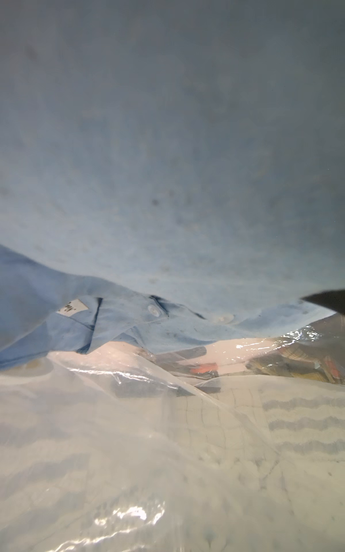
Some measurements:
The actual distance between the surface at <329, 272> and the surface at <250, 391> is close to eighty centimetres.
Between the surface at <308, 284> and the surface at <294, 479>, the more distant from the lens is the surface at <294, 479>.
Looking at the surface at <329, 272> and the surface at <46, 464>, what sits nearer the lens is the surface at <329, 272>.
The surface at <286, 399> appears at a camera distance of sixty-six centimetres.
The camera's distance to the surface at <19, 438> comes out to thirty-two centimetres.
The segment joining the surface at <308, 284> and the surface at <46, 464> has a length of fifty centimetres.
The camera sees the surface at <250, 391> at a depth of seventy-one centimetres.
